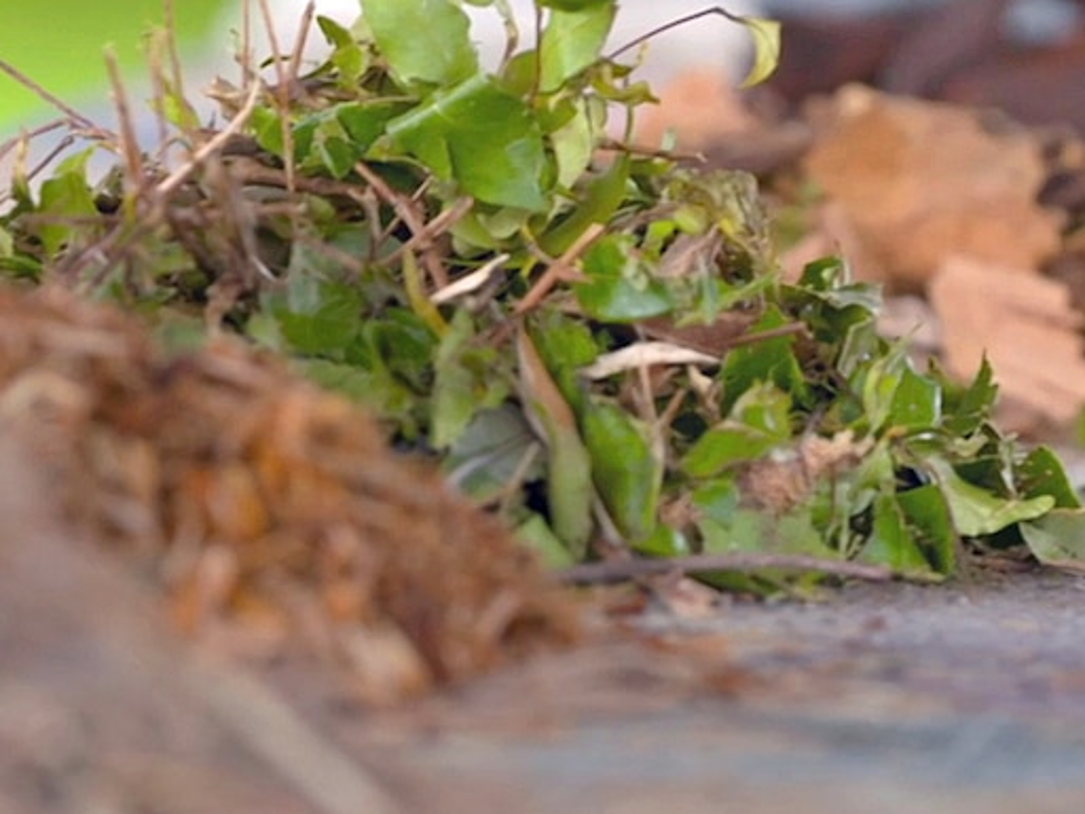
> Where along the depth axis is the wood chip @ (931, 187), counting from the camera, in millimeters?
Approximately 755 millimeters.
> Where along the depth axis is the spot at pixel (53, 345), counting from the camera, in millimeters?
Approximately 295 millimeters.
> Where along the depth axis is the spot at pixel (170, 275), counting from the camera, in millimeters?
Approximately 365 millimeters.
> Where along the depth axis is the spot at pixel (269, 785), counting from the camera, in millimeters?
Approximately 261 millimeters.
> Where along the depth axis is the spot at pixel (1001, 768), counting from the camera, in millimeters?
Approximately 277 millimeters.
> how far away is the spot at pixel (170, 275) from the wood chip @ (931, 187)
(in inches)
My estimate is 16.5 inches.
